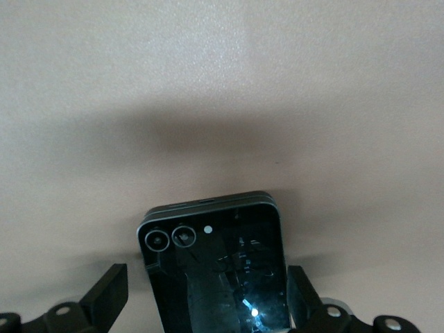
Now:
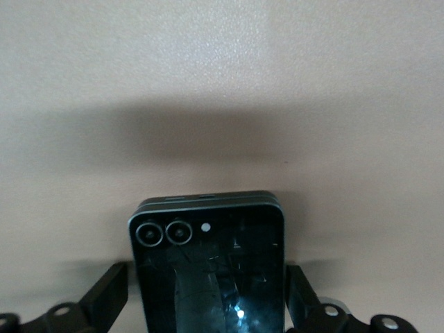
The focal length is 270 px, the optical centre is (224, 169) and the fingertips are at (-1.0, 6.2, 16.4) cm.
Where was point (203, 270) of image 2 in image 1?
[212, 270]
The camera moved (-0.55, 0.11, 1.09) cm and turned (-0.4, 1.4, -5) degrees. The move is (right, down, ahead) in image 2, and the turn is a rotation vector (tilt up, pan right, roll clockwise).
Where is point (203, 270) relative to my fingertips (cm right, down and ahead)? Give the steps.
Same point in image 1: (212, 270)
Lens distortion: small
Corrected for the turn = (212, 270) rotated by (0.4, -1.4, 5) degrees = (197, 266)
Disparity in x = 197 - 203 = -6 px, too small to triangulate
Depth by eye ≈ 12.9 cm
Right of the camera = (x - centre x) · depth / focal length = (203 - 224) · 12.9 / 270 = -1.0 cm
Down from the camera = (y - centre y) · depth / focal length = (270 - 169) · 12.9 / 270 = 4.8 cm
Offset = (right, down, depth) - fingertips = (-1.0, 4.8, 12.9) - (-1.0, 6.2, 16.4) = (0.0, -1.4, -3.5) cm
If I closed now, would that point be between the fingertips? maybe
